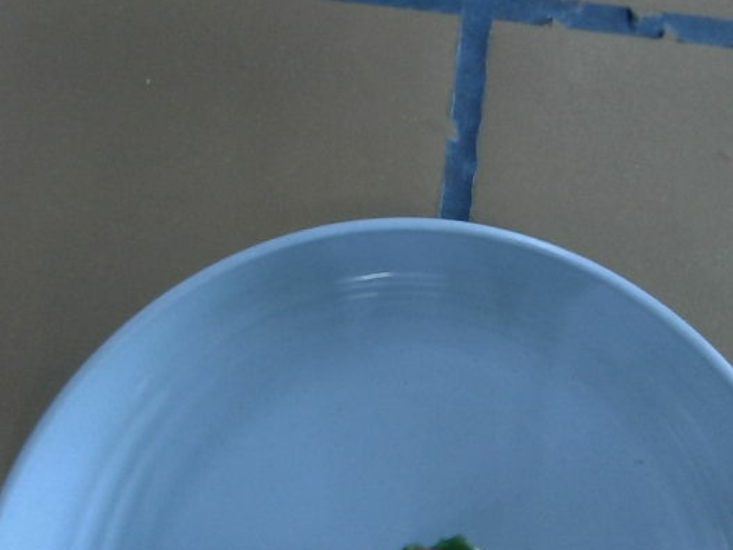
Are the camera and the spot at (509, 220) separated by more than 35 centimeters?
no
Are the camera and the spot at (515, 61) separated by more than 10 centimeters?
yes
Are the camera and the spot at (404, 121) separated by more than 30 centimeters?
no
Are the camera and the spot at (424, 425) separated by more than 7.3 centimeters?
yes
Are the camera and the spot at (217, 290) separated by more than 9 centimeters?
yes
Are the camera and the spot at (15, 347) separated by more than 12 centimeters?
yes
